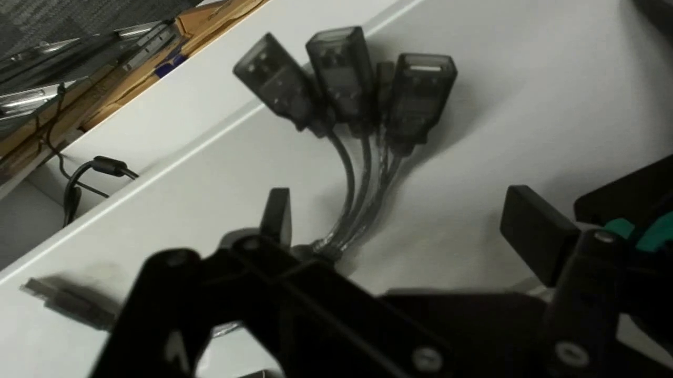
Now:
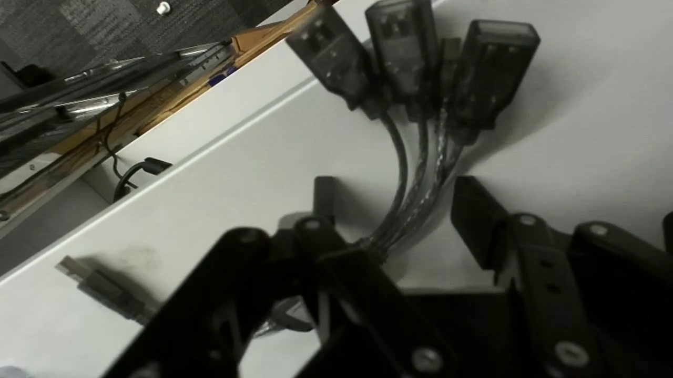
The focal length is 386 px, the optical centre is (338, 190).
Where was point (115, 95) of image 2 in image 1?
[53, 87]
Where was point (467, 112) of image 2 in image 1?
[401, 131]
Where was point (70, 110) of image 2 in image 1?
[3, 104]
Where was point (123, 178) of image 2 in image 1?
[72, 179]
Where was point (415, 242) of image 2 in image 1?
[367, 239]
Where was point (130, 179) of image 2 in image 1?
[80, 179]
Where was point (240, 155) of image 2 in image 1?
[198, 173]
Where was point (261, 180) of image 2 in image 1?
[220, 194]
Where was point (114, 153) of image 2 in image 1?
[59, 151]
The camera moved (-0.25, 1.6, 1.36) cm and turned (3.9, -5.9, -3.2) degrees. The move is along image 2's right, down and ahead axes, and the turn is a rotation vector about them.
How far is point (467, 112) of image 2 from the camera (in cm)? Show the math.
In image 1: (401, 131)
Lens distortion: small
Corrected for the turn = (401, 131) rotated by (-3.9, 5.9, 3.2) degrees = (445, 161)
Parallax in y = 161 - 112 = 49 px
Pixels from centre = 161 - 190 = -29 px
Depth = (focal length · move down - pixels from centre · move ahead) / parallax = (386 · 1.6 - (-29) · 1.36) / 49 = (617.6 - (-39.44)) / 49 = 657.04 / 49 = 13.4 cm
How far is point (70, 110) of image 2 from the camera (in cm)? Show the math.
In image 1: (3, 104)
Lens distortion: small
Corrected for the turn = (3, 104) rotated by (-3.9, 5.9, 3.2) degrees = (75, 121)
Parallax in y = 121 - 110 = 11 px
Pixels from centre = 121 - 190 = -69 px
Depth = (focal length · move down - pixels from centre · move ahead) / parallax = (386 · 1.6 - (-69) · 1.36) / 11 = (617.6 - (-93.84)) / 11 = 711.44 / 11 = 64.7 cm
